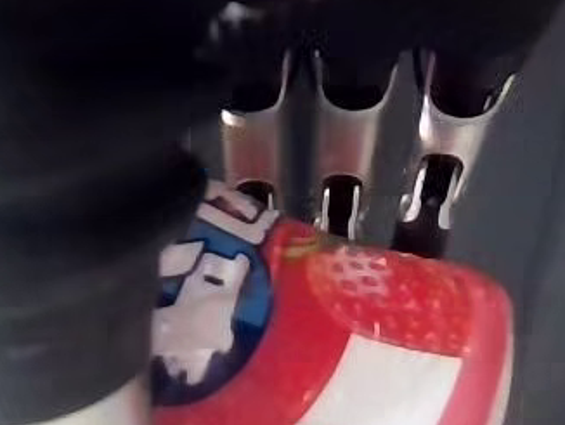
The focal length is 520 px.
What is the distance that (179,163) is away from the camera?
0.209 ft

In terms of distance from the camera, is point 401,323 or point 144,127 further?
point 401,323

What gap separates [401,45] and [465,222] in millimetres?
476

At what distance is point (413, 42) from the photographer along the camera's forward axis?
87 mm

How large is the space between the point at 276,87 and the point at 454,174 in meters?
0.048

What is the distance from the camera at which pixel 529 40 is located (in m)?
0.090

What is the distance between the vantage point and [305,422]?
8.3cm

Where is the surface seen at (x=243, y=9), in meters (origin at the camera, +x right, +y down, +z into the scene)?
(-0.005, -0.026, 0.074)

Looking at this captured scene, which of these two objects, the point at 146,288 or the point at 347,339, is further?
the point at 347,339

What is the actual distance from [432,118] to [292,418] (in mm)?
75

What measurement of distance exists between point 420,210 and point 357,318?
56mm

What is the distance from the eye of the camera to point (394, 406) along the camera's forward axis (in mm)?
85

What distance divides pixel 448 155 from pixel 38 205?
10.1cm

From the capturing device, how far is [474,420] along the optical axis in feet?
0.279

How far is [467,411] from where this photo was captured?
85 mm

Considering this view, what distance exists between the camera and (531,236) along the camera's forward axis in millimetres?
517

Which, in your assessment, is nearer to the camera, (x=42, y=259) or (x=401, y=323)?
(x=42, y=259)

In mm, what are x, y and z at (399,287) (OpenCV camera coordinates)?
(22, 14, 98)

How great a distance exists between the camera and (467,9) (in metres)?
0.082

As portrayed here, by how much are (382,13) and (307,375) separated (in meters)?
0.056

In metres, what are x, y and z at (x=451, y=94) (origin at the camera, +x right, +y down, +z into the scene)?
(0.036, -0.024, 0.118)
